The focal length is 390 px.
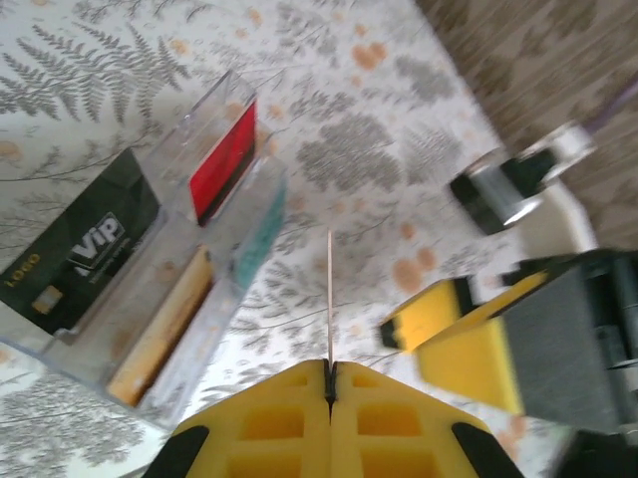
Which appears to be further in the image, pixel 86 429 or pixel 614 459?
pixel 614 459

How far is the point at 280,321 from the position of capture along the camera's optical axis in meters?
0.318

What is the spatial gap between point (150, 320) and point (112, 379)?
0.032m

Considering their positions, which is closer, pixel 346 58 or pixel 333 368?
pixel 333 368

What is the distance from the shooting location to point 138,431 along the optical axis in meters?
0.240

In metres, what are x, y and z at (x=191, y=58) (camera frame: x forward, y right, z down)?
(0.370, -0.125, -0.174)

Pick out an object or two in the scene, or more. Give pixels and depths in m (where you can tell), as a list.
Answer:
- tan-gold credit card [329, 299]
- clear plastic stand [229, 101]
- teal card [260, 234]: 0.288 m
- red card [224, 159]: 0.251 m
- tan card [159, 339]: 0.208 m
- black VIP card [80, 253]: 0.175 m

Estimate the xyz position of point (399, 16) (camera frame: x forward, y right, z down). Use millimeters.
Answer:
(617, 123, -358)

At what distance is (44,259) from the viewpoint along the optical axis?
15.9cm

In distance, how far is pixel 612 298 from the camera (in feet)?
0.481

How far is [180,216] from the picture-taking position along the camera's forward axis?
0.232 meters

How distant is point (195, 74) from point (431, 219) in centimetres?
30.2

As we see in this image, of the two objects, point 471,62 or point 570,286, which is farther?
point 471,62

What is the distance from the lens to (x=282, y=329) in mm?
316

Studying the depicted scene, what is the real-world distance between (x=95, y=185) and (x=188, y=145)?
76 millimetres

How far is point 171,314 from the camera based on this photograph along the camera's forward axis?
0.213m

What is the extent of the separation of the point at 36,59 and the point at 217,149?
18.3 cm

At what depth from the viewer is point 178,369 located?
0.747 feet
